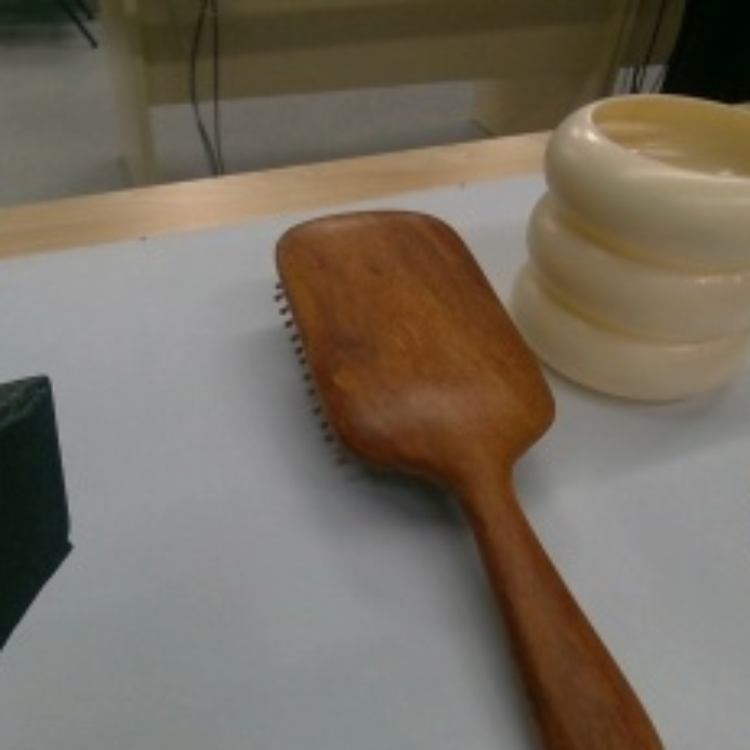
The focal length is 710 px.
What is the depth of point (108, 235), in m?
0.421
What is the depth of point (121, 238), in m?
0.419
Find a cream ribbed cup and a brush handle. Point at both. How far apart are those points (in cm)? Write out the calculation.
Cream ribbed cup: pixel (686, 199), depth ≈ 23.8 cm
Brush handle: pixel (599, 738), depth ≈ 18.0 cm
Difference in the image plane ≈ 16.3 cm
Depth difference = 23.8 − 18.0 = 5.8 cm
Straight-line distance = √(difference in the image plane² + depth difference²) = √(16.3² + 5.8²) = 17.3 cm
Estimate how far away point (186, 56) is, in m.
1.427
